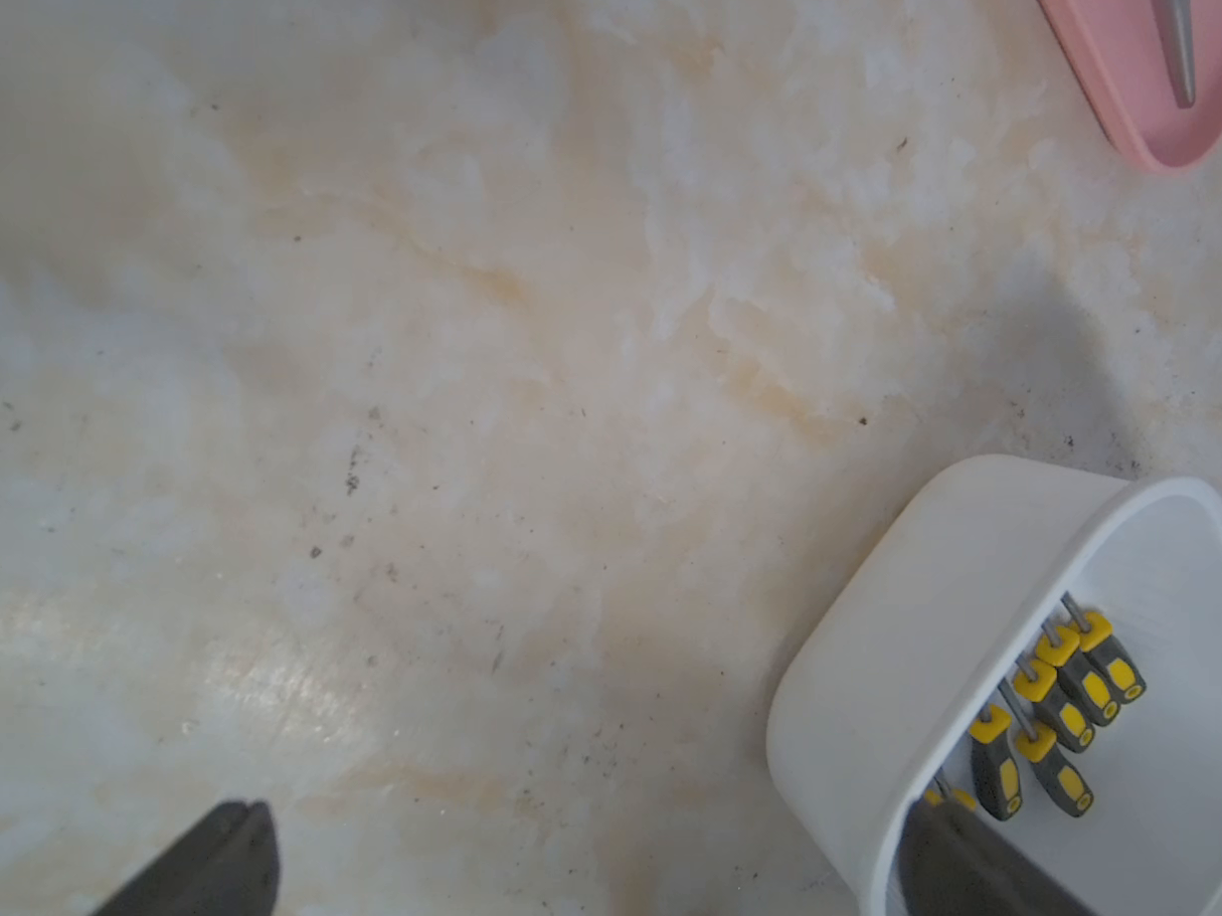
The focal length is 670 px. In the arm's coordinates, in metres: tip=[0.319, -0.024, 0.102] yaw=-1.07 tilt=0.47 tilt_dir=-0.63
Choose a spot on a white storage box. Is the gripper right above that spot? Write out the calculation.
White storage box: at (1018, 531)
Going straight down, the gripper lands at: (416, 548)
Error right in the image ≈ 0.164 m
Error up in the image ≈ -0.005 m (as if seen from straight overhead; perspective puts the point's pixel above the landing spot)
Image right, in the arm's axes = (cos(yaw), sin(yaw)) = (cos(-1.07), sin(-1.07)) = (0.480, -0.877)
Image up, in the arm's axes = (-sin(yaw), cos(yaw)) = (0.877, 0.480)
Move = error right × image right + error up × image up = 0.164 × (0.480, -0.877) + (-0.005) × (0.877, 0.480) = (0.074, -0.146) m
Target = tip + move = (0.319, -0.024) + (0.074, -0.146) = (0.393, -0.170) m
Length of the move = √(0.074² + (-0.146)²) = 0.164 m
Lined up (within 0.02 m)? 0.164 ≥ 0.02, so no
